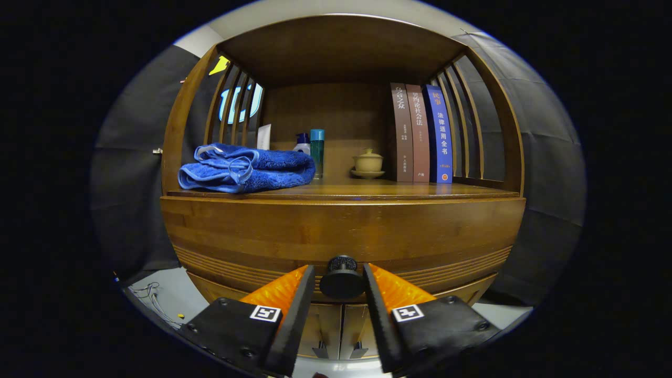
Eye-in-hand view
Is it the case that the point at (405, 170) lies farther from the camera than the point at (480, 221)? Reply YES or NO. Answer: YES
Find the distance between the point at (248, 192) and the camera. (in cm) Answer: 15.9 centimeters
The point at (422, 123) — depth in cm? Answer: 31.3 centimeters
